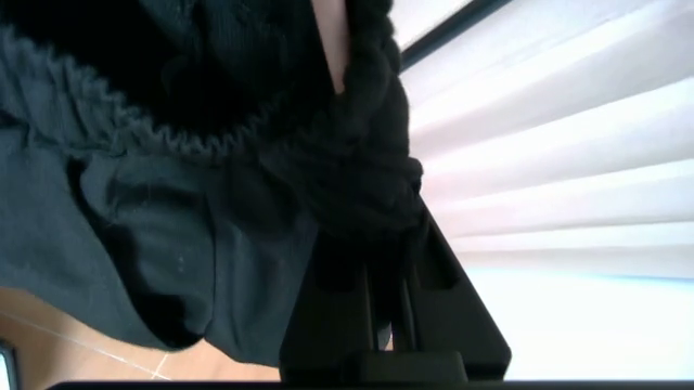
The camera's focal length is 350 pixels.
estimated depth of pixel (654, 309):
90.3 centimeters
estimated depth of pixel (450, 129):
83.8 centimeters
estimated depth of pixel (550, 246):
107.5 centimeters
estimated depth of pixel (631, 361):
88.0 centimeters
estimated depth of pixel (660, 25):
46.5 centimeters
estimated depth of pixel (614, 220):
83.4 centimeters
